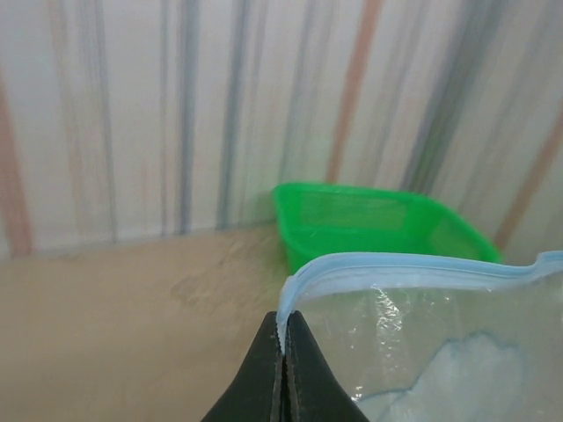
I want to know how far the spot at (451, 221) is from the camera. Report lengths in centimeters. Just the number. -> 67.6
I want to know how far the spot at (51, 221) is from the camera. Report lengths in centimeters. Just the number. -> 56.5
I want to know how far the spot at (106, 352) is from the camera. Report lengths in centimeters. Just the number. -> 39.4
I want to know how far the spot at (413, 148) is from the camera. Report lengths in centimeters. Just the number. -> 90.8
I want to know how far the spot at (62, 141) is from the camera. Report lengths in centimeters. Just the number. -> 51.8
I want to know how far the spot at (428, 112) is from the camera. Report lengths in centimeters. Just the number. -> 86.8
